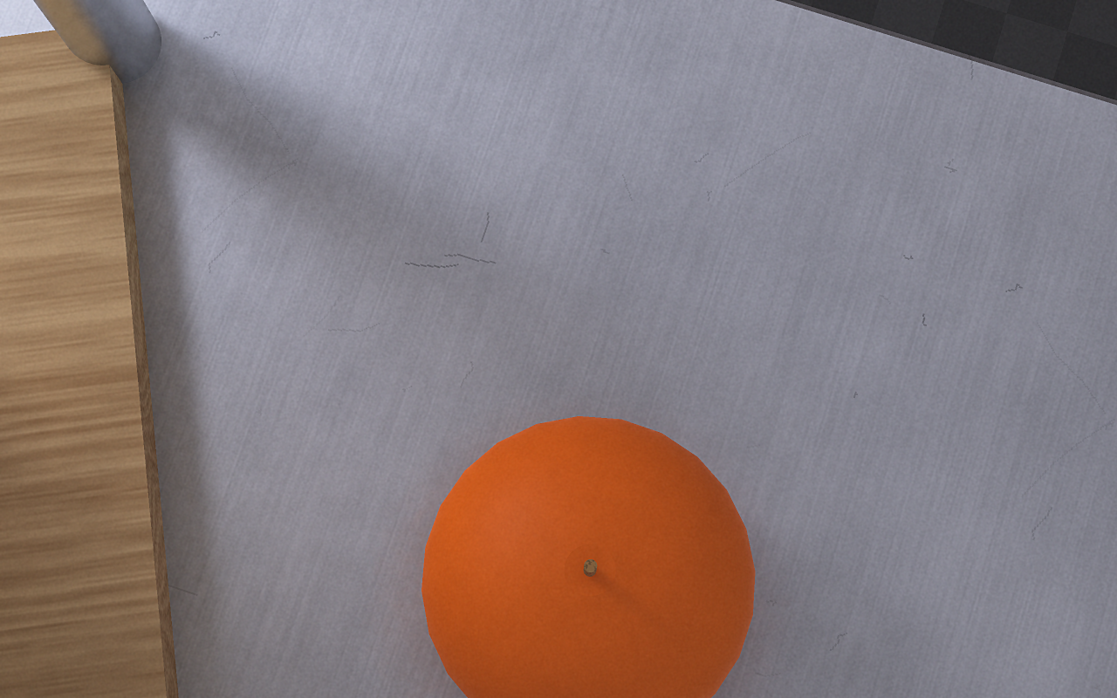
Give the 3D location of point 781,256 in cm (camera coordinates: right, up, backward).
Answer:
(5.3, 2.2, -43.9)

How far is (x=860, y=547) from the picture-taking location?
16.73 inches

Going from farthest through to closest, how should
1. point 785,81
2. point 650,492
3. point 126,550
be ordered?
point 785,81, point 126,550, point 650,492

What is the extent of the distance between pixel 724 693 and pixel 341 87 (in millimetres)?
169

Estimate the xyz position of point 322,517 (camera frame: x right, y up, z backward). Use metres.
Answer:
(-0.054, -0.039, -0.427)

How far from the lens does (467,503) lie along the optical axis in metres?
0.375

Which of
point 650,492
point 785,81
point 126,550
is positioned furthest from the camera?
point 785,81

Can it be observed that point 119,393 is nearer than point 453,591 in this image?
No

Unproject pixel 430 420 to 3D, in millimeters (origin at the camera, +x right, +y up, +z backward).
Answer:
(-30, -17, -431)

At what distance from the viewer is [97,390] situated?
0.420m

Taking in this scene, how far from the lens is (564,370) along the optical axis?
0.434 metres

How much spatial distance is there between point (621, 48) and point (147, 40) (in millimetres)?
113

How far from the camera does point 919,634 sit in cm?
42.1

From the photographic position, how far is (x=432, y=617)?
38.0 centimetres

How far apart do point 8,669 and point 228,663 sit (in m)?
0.048

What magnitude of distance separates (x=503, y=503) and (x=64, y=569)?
10.9cm

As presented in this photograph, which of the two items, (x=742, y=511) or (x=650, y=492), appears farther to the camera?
(x=742, y=511)

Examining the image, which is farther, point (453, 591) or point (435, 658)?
point (435, 658)

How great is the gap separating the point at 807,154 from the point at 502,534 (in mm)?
134

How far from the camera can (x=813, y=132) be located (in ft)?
1.459

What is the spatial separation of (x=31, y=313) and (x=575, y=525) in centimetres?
14.4

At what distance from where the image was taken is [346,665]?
0.420 m

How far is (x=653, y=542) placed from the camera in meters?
0.363
